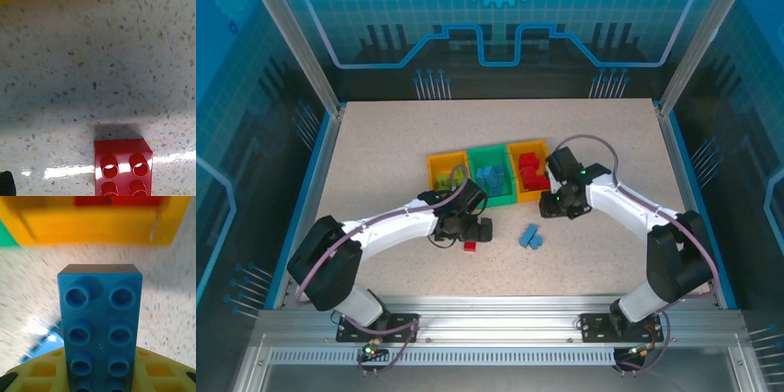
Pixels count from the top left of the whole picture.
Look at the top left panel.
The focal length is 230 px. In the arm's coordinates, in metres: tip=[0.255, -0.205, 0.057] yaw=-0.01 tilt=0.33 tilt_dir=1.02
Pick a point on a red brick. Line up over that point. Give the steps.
Red brick: pixel (121, 171)
Where the gripper would land: (114, 155)
Gap right in the image ≈ 0.004 m
Gap up in the image ≈ -0.009 m
Image right, in the arm's axes = (cos(yaw), sin(yaw)) = (cos(-0.01), sin(-0.01)) = (1.000, -0.010)
Image up, in the arm's axes = (-sin(yaw), cos(yaw)) = (0.010, 1.000)
Move = gap right · image right + gap up · image up = 0.004 · (1.000, -0.010) + (-0.009) · (0.010, 1.000) = (0.004, -0.009) m
Target = tip + move = (0.255, -0.205) + (0.004, -0.009) = (0.259, -0.214) m
Distance to move = √(0.004² + (-0.009)²) = 0.010 m
Lined up before moving (within 0.02 m)? 0.010 < 0.02, so yes
